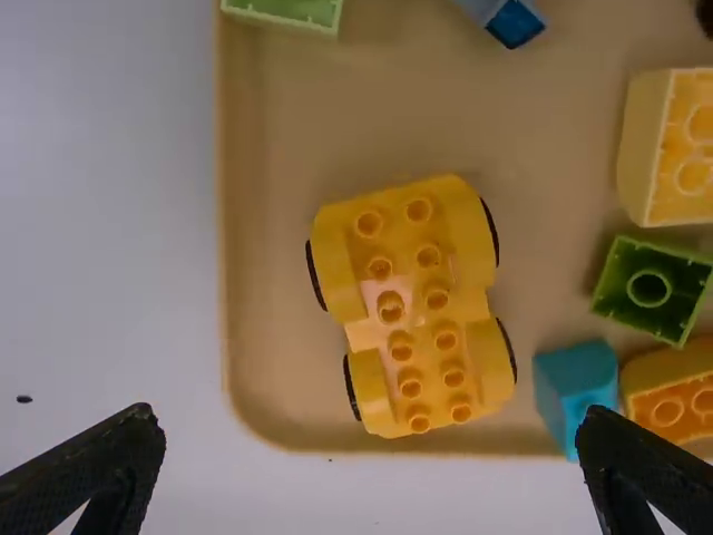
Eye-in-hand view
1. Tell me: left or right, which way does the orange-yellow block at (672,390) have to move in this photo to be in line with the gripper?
Left
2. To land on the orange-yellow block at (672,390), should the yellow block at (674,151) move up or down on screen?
Down
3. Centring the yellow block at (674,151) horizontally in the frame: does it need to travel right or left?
Left
